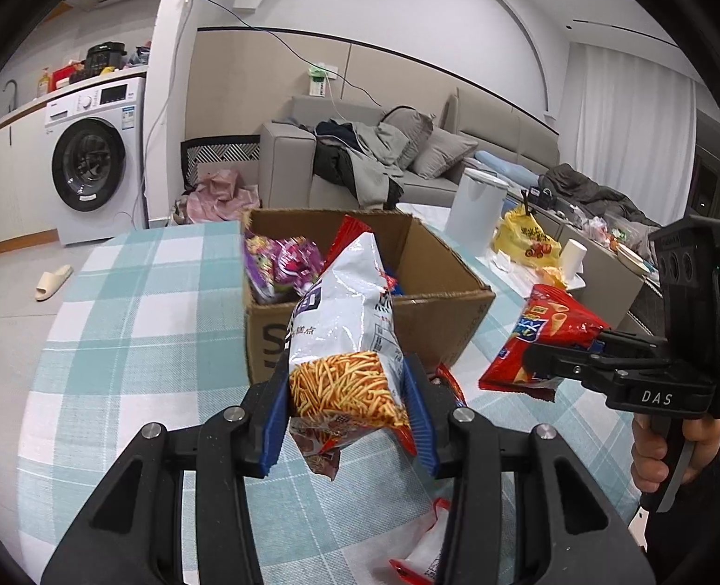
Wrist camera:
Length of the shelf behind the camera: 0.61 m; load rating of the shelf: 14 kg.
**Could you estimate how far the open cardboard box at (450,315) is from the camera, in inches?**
~10.8 inches

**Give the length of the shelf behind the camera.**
0.61 m

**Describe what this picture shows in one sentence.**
A black gripper holds a snack bag in front of an open cardboard box on a table, while a second hand-held gripper on the right holds a red bag.

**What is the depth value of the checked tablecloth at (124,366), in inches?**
~9.7 inches

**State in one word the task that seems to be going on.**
Packing

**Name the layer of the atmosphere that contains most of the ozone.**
The stratosphere

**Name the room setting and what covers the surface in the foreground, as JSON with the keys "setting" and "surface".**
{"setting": "living area of a home", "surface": "checked cloth"}

